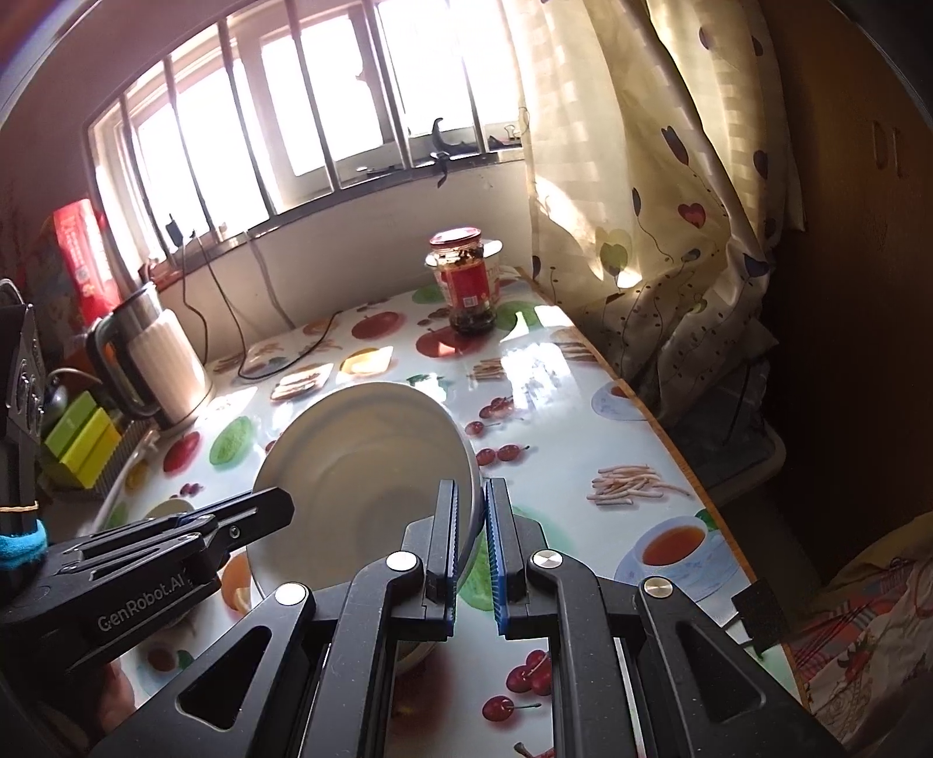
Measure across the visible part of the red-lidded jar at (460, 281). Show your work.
True size: about 6.0 cm
Edges: (440, 285), (487, 277)
Size in the image = sqrt((487 - 440)^2 + (285 - 277)^2) = 48 px
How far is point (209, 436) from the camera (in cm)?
42.5
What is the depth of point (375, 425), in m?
0.16
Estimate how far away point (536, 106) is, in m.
0.41
